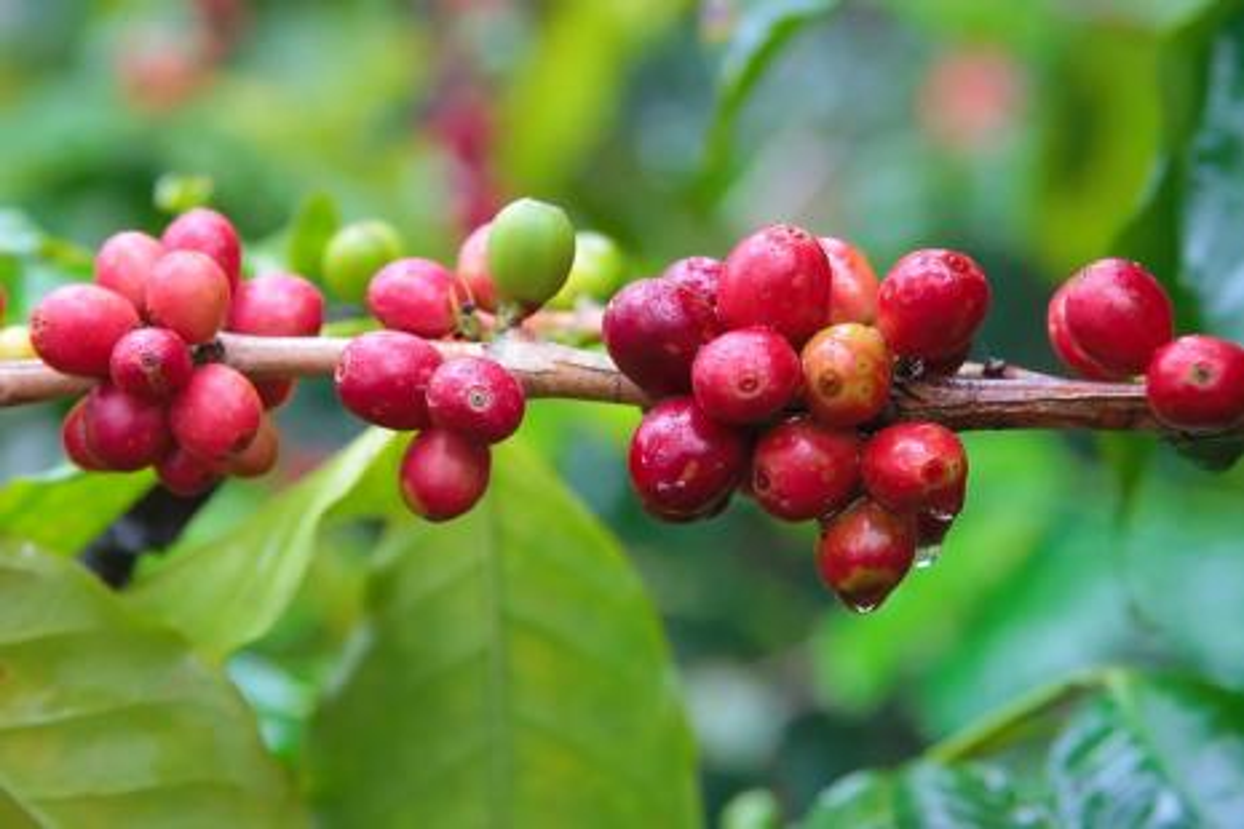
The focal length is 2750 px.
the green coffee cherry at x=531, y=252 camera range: 36.2 centimetres
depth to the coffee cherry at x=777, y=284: 34.1 centimetres
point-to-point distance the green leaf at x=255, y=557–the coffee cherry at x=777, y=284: 11.4 centimetres
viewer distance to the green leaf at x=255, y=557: 41.8 centimetres
